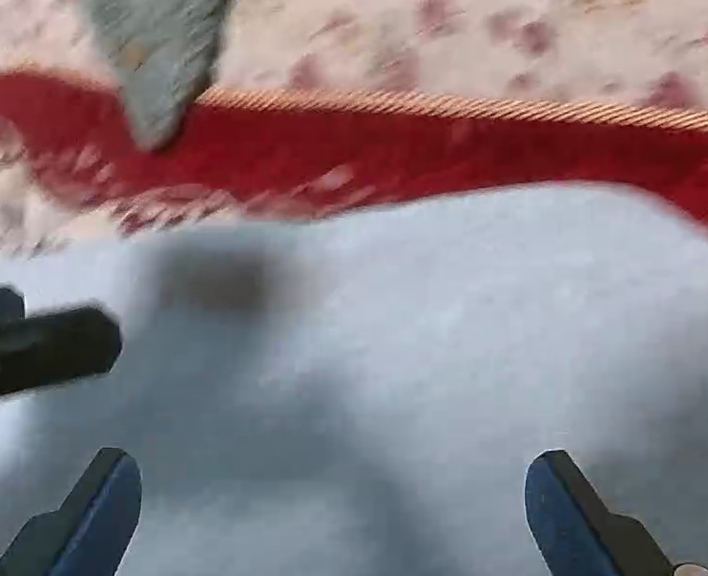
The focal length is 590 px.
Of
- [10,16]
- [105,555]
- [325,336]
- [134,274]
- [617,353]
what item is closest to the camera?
[105,555]

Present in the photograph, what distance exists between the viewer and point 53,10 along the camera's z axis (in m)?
0.549

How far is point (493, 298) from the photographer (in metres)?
0.220

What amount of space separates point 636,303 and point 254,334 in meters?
0.157

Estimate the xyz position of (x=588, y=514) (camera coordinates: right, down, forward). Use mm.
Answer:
(41, 39, 91)

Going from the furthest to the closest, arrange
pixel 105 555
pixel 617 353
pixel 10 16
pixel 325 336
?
1. pixel 10 16
2. pixel 325 336
3. pixel 617 353
4. pixel 105 555

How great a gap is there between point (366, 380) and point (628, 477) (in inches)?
4.01

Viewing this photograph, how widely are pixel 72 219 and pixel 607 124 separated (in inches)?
17.53

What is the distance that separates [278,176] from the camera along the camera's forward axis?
436 millimetres

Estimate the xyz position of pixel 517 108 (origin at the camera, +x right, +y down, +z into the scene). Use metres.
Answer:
(0.104, -0.114, 0.350)

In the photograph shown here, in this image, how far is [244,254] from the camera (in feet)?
0.875

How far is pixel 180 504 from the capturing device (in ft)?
0.712

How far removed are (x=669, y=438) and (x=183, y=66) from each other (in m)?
0.438

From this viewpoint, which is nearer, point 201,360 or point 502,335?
point 502,335

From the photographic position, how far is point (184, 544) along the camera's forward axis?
0.206 meters

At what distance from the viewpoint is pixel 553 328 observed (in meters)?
0.209

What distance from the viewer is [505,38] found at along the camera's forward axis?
0.339m

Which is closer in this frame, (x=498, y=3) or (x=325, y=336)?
(x=325, y=336)

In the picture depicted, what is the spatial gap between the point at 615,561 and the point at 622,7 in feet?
1.064

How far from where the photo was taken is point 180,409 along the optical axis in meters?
0.242

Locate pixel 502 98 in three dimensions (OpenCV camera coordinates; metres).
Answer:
(0.096, -0.121, 0.355)

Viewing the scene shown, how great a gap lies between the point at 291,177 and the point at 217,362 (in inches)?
8.46

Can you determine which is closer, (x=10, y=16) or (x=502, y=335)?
(x=502, y=335)
